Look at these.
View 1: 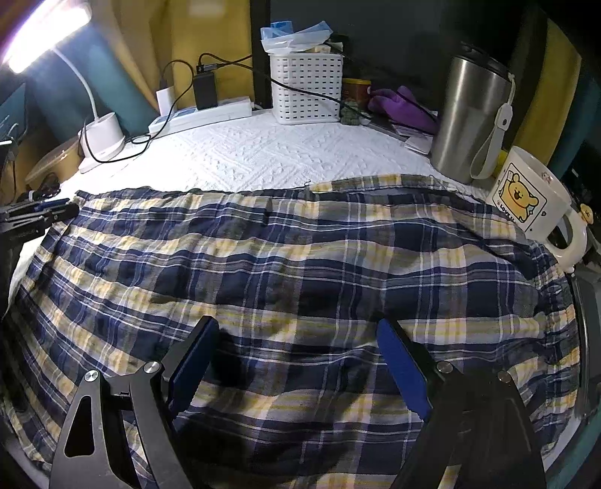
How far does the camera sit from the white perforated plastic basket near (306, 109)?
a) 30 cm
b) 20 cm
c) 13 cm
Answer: a
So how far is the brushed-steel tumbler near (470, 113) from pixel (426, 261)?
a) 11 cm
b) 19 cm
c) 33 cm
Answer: b
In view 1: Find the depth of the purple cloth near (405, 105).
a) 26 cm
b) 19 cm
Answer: a
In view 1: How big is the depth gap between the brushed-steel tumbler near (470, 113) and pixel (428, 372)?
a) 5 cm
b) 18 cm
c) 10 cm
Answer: c
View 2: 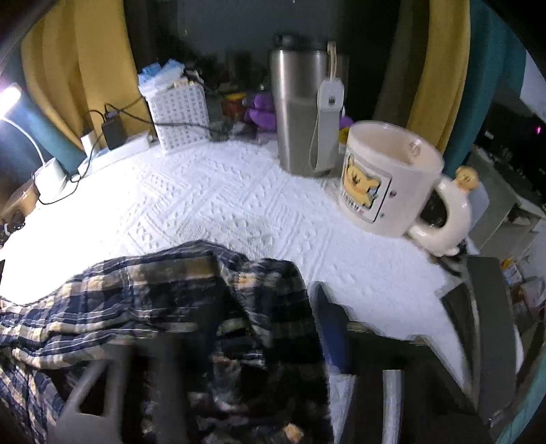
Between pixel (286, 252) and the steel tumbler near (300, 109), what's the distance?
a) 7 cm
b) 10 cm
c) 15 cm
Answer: c
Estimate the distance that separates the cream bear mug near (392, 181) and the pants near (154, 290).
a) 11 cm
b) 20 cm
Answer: b
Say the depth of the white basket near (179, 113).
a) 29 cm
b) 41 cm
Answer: a
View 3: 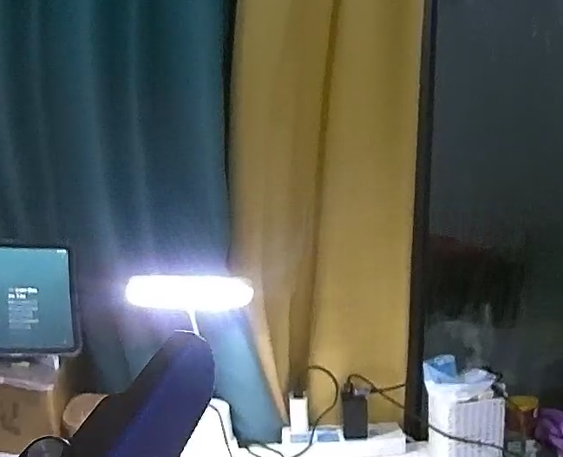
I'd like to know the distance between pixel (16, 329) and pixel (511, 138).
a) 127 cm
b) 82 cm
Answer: b
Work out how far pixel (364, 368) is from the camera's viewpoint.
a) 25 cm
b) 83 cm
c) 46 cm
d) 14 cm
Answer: b
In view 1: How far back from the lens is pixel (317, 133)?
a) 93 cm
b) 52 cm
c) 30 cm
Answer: c
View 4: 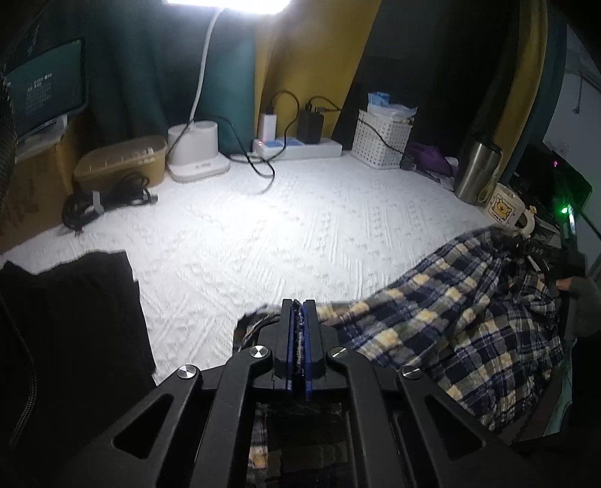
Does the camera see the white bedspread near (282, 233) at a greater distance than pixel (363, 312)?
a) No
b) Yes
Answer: b
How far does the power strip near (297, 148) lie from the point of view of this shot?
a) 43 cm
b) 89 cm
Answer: a
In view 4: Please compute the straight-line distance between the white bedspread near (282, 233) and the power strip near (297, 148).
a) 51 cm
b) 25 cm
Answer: b
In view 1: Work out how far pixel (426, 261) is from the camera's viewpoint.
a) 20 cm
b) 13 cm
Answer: b
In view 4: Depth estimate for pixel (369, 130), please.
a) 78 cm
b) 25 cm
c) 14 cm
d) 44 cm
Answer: d
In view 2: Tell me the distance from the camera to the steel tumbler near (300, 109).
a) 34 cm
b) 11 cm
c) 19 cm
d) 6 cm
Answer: c
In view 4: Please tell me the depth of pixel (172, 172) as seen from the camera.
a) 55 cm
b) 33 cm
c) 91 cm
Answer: b
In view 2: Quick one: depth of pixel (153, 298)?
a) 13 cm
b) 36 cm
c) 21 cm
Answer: a
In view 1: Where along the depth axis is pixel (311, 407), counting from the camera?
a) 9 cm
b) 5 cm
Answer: a
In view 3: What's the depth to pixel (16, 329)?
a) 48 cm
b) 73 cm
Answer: b
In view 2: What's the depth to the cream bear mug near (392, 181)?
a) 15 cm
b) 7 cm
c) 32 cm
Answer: a
